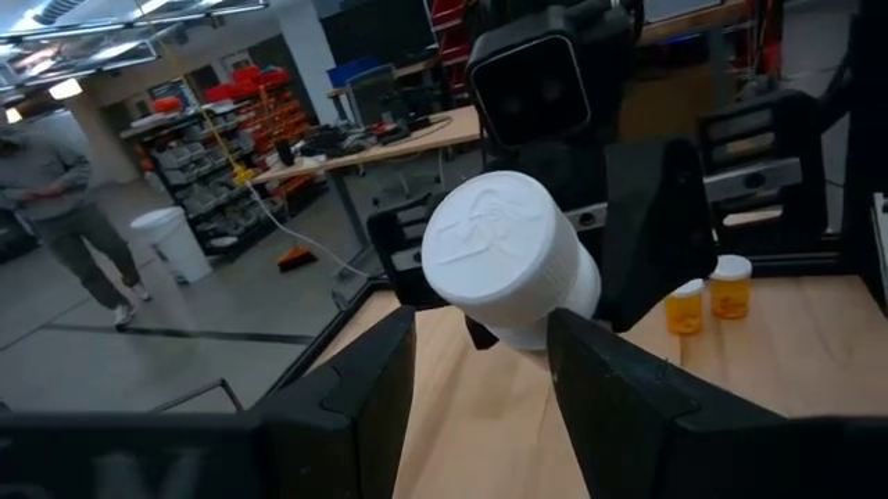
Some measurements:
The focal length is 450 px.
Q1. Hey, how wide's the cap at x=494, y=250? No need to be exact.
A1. Roughly 4 cm.

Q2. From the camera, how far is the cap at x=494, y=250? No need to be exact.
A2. I'd say 10 cm.

